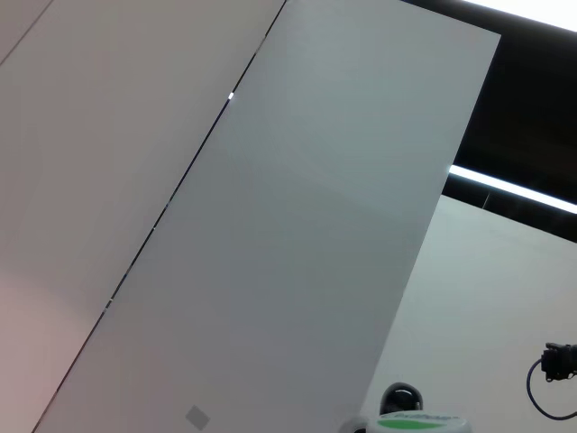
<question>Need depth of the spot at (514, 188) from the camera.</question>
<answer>170.4 inches</answer>
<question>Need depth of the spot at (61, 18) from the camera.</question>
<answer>21.6 inches</answer>
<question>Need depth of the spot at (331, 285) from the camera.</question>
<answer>33.0 inches</answer>
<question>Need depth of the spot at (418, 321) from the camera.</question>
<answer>115.1 inches</answer>
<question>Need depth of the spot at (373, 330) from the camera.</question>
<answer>31.9 inches</answer>
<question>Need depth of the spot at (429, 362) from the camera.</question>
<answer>111.3 inches</answer>
